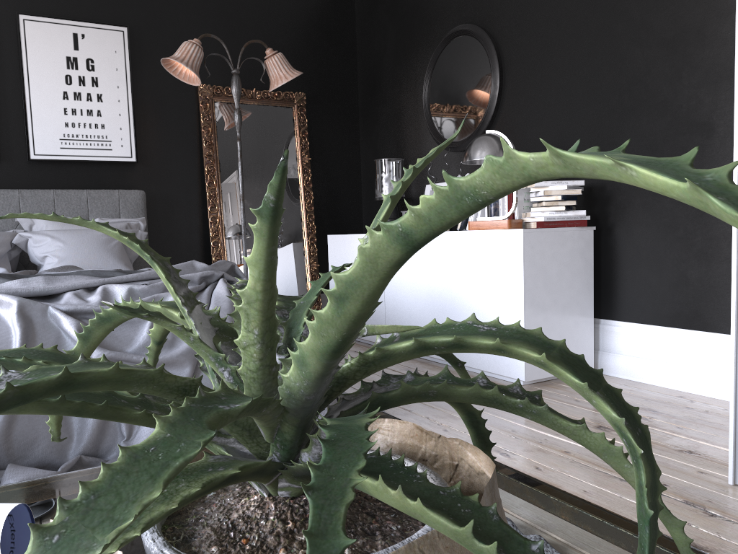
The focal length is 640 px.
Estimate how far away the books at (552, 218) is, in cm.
376.6
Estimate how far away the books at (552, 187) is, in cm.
379.0
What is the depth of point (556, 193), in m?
3.765
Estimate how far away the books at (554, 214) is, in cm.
379.1
